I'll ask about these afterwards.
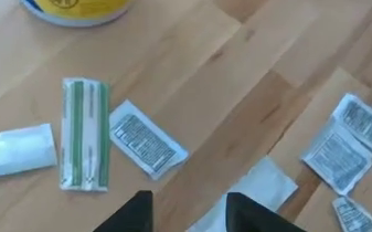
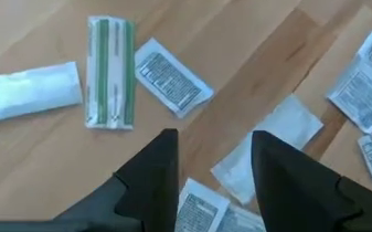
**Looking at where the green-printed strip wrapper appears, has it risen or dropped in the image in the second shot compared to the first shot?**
Risen.

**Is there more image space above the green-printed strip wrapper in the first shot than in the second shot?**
Yes.

